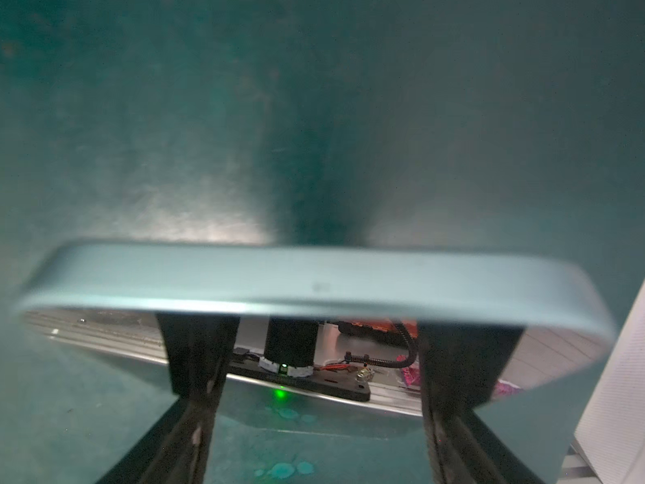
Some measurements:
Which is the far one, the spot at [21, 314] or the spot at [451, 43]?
spot at [21, 314]
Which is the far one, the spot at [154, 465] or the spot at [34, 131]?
spot at [34, 131]
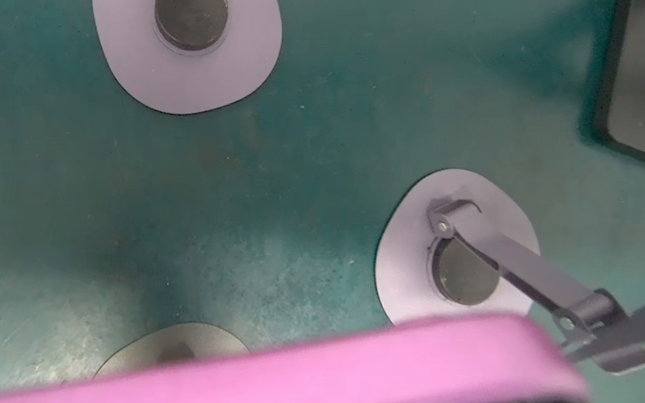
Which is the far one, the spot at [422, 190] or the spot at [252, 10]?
spot at [422, 190]
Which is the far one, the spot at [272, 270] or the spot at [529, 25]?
spot at [529, 25]
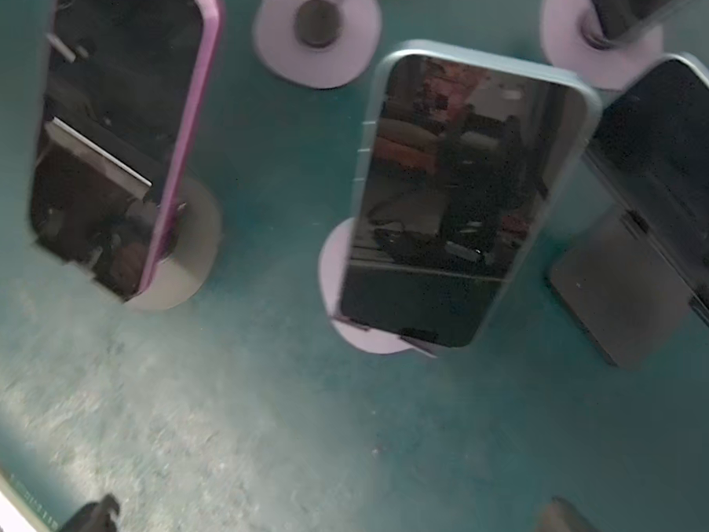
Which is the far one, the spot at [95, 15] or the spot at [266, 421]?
spot at [266, 421]
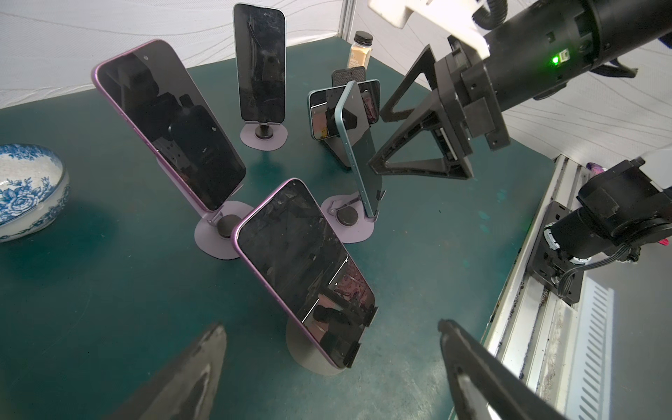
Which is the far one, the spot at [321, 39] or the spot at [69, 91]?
spot at [321, 39]
